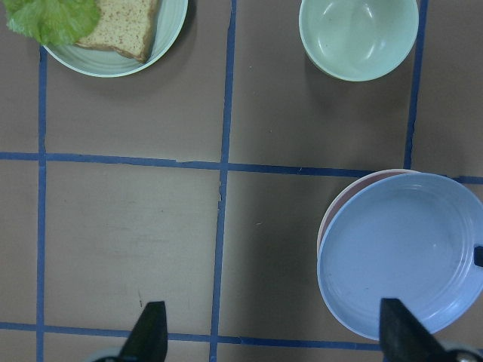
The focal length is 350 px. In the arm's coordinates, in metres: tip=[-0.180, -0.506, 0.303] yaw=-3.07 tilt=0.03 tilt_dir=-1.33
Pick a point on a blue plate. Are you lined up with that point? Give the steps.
Blue plate: pixel (401, 240)
Where the gripper would land: (254, 206)
Error right in the picture ≈ 0.194 m
Error up in the picture ≈ -0.045 m
Picture right, in the arm's axes = (cos(yaw), sin(yaw)) = (cos(-3.07), sin(-3.07)) = (-0.997, -0.072)
Picture up, in the arm's axes = (-sin(yaw), cos(yaw)) = (0.072, -0.997)
Move = error right × picture right + error up × picture up = 0.194 × (-0.997, -0.072) + (-0.045) × (0.072, -0.997) = (-0.197, 0.031) m
Target = tip + move = (-0.180, -0.506) + (-0.197, 0.031) = (-0.377, -0.475) m
Distance to move = √((-0.197)² + 0.031²) = 0.199 m
Lined up (within 0.02 m)? 0.199 ≥ 0.02, so no
